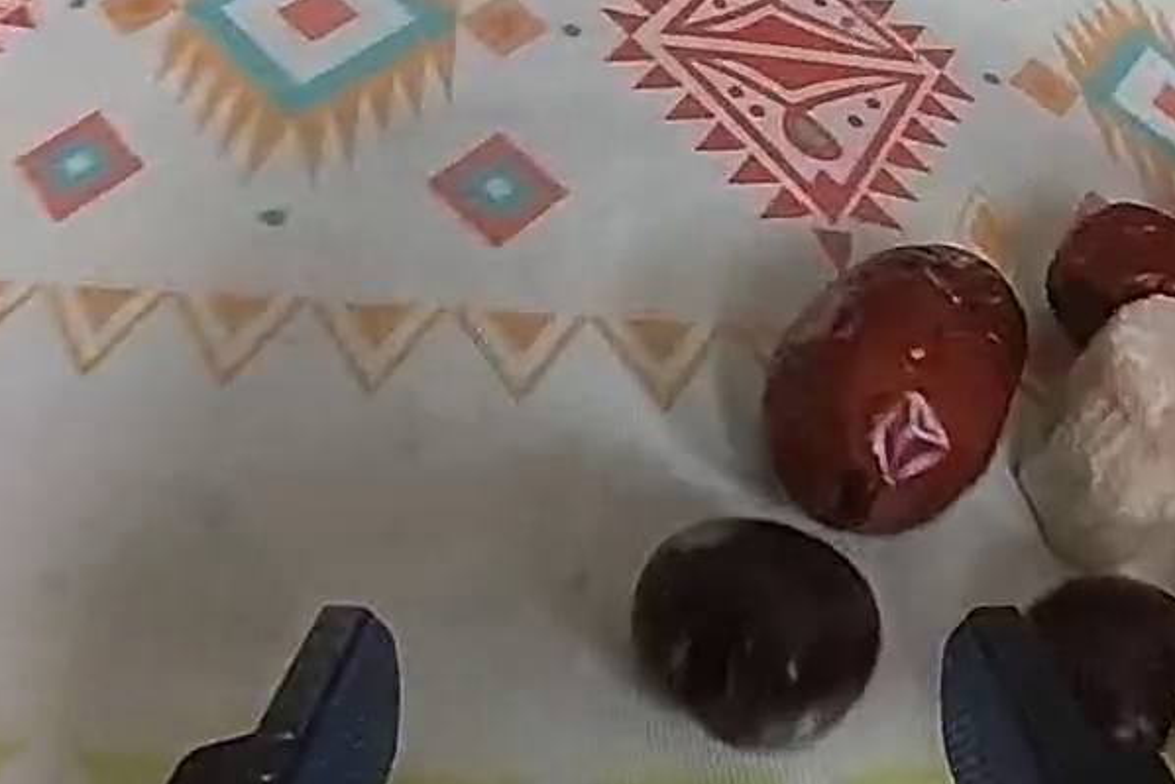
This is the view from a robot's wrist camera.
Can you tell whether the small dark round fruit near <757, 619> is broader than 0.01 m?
Yes
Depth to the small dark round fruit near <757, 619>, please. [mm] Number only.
133
